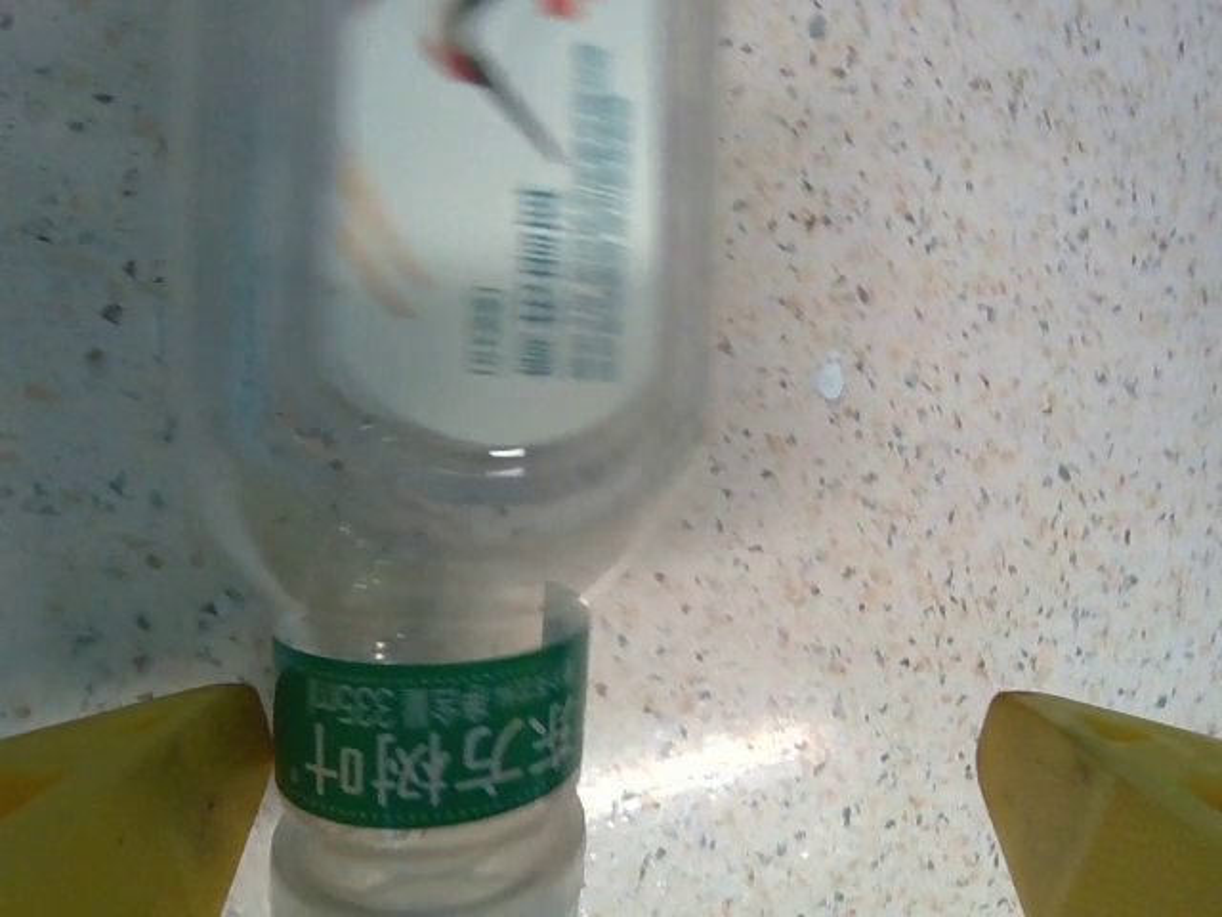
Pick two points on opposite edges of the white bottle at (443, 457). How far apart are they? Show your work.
True size ≈ 8.3 cm
Edges: (192, 456), (685, 459)
Size in the image = √((685 − 192)² + (459 − 456)²) = 493 px
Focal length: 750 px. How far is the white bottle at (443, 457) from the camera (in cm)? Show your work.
Distance = focal length × true size ÷ size in the image = 750 × 8.3 ÷ 493 = 12.6 cm
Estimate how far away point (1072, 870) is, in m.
0.076
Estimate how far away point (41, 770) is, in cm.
7.1
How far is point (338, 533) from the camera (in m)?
0.114
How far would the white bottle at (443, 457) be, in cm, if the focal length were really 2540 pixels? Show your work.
Distance = focal length × true size ÷ size in the image = 2540 × 8.3 ÷ 493 = 42.8 cm
